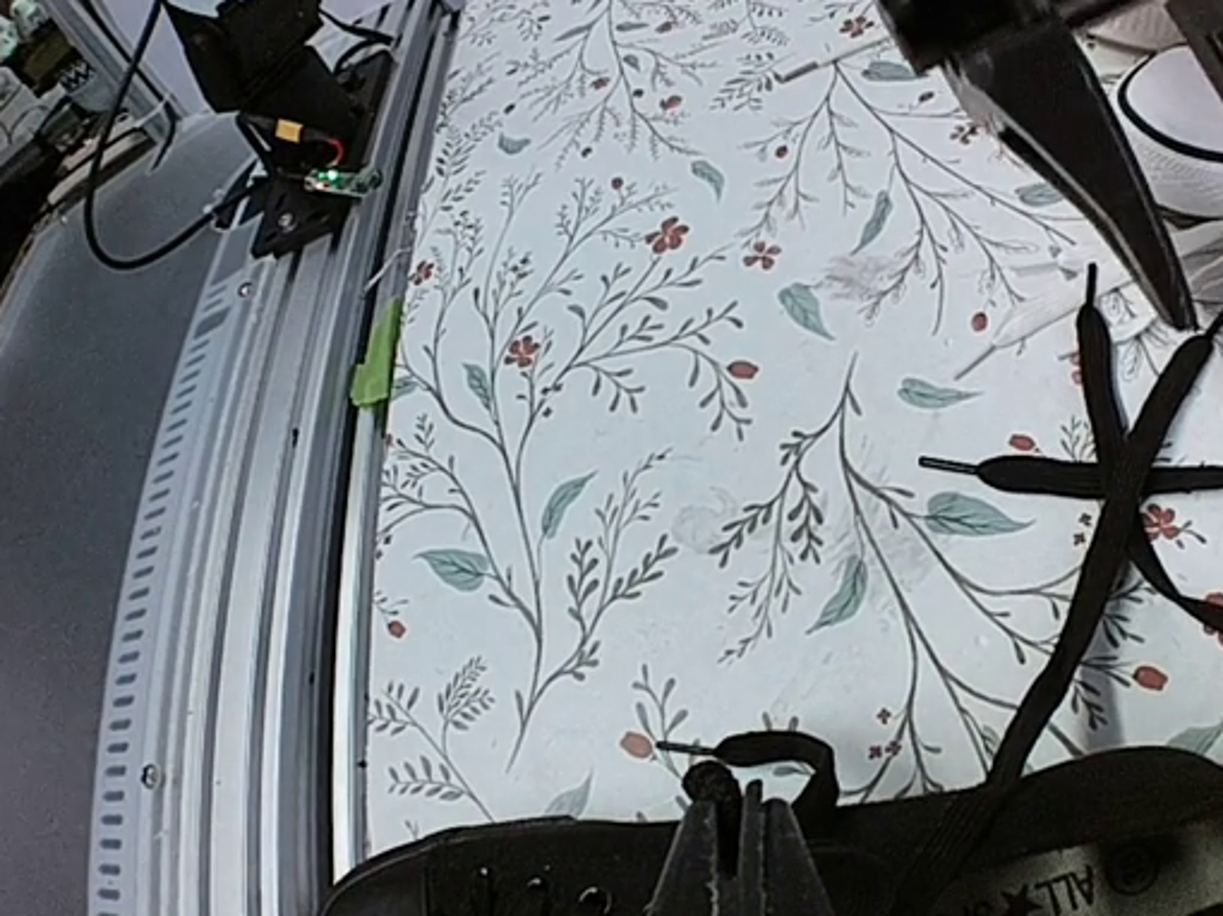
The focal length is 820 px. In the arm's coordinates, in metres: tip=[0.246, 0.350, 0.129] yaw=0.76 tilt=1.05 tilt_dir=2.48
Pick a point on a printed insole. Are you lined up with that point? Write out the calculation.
Printed insole: pixel (1075, 900)
Going straight down, the gripper lands at: (827, 855)
Offset right in the picture ≈ 0.052 m
Offset up in the picture ≈ -0.016 m
Picture right, in the arm's axes = (cos(yaw), sin(yaw)) = (cos(0.76), sin(0.76)) = (0.725, 0.689)
Picture up, in the arm's axes = (-sin(yaw), cos(yaw)) = (-0.689, 0.725)
Move = offset right × picture right + offset up × picture up = 0.052 × (0.725, 0.689) + (-0.016) × (-0.689, 0.725) = (0.049, 0.024) m
New position = tip + move = (0.246, 0.350) + (0.049, 0.024) = (0.295, 0.374) m
Distance to move = √(0.049² + 0.024²) = 0.055 m
Lined up (within 0.02 m)? 0.055 ≥ 0.02, so no
